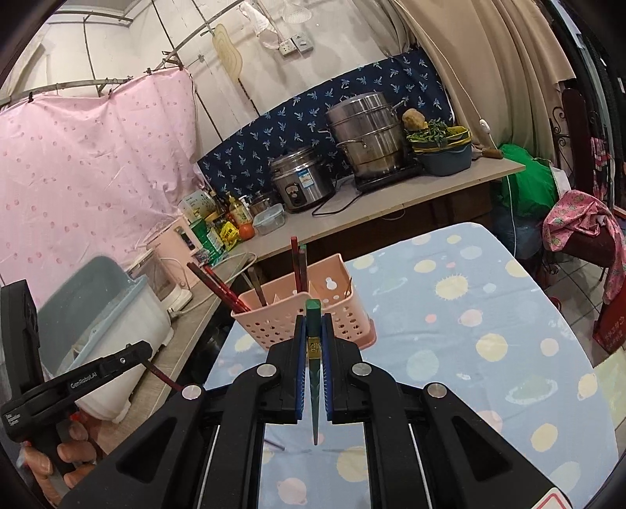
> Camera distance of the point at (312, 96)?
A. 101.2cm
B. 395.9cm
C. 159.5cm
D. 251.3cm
A
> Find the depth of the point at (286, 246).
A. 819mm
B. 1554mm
A
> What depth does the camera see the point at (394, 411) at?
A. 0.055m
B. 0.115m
A
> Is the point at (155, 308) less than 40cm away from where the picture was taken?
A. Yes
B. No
B
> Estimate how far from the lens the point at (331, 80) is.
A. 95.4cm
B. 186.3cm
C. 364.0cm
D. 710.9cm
A
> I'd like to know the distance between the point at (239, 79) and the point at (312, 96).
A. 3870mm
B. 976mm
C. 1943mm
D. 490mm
D
